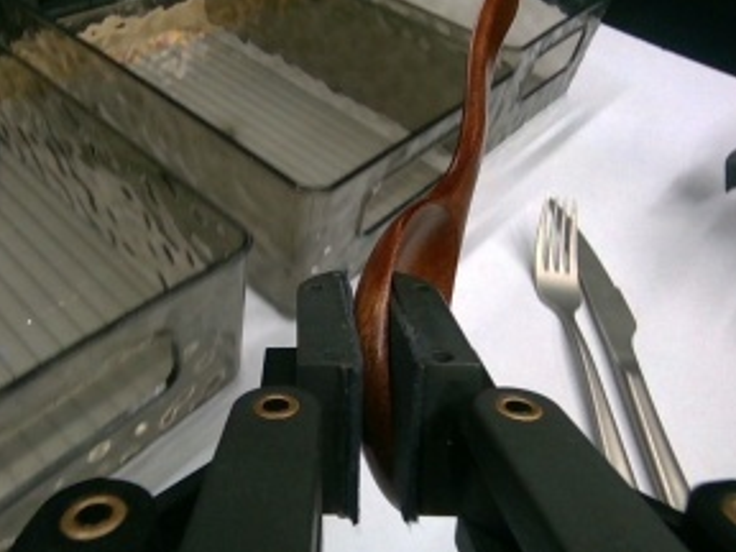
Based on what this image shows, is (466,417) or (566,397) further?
(566,397)

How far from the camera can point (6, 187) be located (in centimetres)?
26.9

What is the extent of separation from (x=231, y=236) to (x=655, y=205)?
29.0 centimetres

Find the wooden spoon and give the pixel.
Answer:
(438,233)

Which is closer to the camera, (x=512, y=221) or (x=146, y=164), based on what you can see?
(x=146, y=164)

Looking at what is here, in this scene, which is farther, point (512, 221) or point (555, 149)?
point (555, 149)

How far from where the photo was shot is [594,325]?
283mm

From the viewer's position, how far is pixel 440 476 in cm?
8.2

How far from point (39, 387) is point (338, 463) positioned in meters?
0.094

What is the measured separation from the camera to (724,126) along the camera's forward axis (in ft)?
1.478

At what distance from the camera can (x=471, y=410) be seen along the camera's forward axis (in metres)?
0.073

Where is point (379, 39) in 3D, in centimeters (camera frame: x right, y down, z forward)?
(0.6, -13.9, 32.8)

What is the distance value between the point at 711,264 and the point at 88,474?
337 millimetres

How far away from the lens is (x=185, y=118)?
0.217m

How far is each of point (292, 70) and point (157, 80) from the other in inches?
3.63

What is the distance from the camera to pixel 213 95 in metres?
0.357

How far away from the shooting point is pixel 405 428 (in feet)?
0.273

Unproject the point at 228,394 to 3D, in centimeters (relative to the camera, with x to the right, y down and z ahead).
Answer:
(-5.7, 4.8, 22.0)
